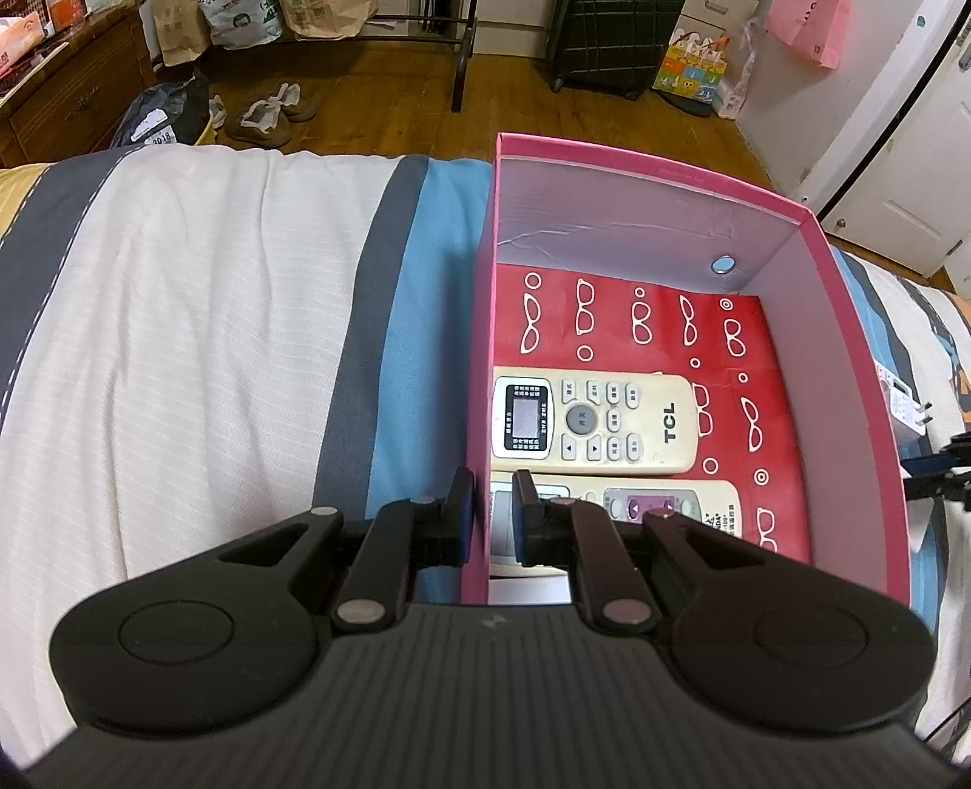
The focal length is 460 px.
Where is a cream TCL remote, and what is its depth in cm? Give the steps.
Location: (554, 420)
Edges: (592, 474), (597, 372)
Span in the image = √((597 - 592)² + (474 - 372)²) = 102 px
Real span ≈ 5.3 cm
Distance = focal length × real span / span in the image = 460 × 5.3 / 102 = 23.9 cm
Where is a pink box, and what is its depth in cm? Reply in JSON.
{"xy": [575, 206], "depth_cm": 23.8}
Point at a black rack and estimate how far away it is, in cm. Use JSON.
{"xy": [433, 23], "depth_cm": 118.5}
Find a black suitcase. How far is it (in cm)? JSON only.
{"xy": [612, 45], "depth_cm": 105.4}
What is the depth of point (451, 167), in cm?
34.3
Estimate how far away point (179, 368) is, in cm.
23.6
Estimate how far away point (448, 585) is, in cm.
18.3
